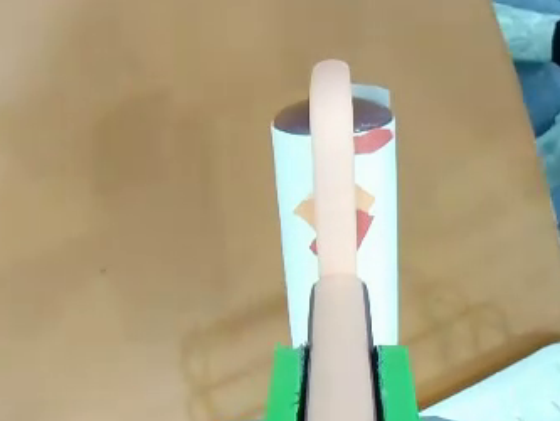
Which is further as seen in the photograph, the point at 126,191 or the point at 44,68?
the point at 126,191

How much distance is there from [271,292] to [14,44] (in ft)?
0.641

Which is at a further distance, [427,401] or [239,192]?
[427,401]

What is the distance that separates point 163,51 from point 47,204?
0.336ft

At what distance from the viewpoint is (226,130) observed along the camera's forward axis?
0.313 metres

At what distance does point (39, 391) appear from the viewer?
352 mm

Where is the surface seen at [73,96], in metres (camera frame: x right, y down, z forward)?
(-0.106, -0.057, 0.296)

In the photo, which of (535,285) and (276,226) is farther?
(535,285)

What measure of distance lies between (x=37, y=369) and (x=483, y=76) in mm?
313

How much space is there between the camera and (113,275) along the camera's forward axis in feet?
1.088

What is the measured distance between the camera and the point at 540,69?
1.166m

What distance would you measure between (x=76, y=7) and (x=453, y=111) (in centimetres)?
20.7

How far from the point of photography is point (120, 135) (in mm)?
306

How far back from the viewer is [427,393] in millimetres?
391

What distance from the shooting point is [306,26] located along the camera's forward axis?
299 millimetres

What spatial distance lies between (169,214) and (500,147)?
19.0cm

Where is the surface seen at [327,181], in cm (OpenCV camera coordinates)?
(1.2, -0.8, 15.6)

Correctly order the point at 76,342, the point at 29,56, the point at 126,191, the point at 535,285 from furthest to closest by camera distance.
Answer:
1. the point at 535,285
2. the point at 76,342
3. the point at 126,191
4. the point at 29,56

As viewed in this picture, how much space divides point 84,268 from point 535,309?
286mm

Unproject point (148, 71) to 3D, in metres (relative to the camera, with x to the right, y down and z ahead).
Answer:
(-0.066, -0.069, 0.297)

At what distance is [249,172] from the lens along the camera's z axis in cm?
32.2

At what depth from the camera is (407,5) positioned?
301mm

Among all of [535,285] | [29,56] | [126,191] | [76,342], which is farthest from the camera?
[535,285]
